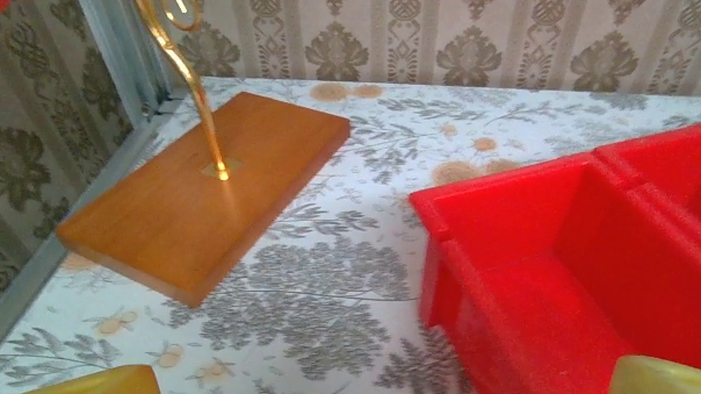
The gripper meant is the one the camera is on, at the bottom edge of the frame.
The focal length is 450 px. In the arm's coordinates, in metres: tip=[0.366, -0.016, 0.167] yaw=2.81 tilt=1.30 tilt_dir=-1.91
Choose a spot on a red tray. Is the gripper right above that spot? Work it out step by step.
Red tray: pixel (569, 264)
Spot straight below the gripper: below the picture
Error right in the picture ≈ 0.127 m
Error up in the picture ≈ 0.158 m
Picture right, in the arm's axes = (cos(yaw), sin(yaw)) = (cos(2.81), sin(2.81)) = (-0.946, 0.326)
Picture up, in the arm's axes = (-sin(yaw), cos(yaw)) = (-0.326, -0.946)
Move = error right * picture right + error up * picture up = 0.127 * (-0.946, 0.326) + 0.158 * (-0.326, -0.946) = (-0.172, -0.108) m
Target = tip + move = (0.366, -0.016) + (-0.172, -0.108) = (0.194, -0.124) m
Distance to move = sqrt((-0.172)^2 + (-0.108)^2) = 0.203 m
Lined up (within 0.02 m)? 0.203 >= 0.02, so no
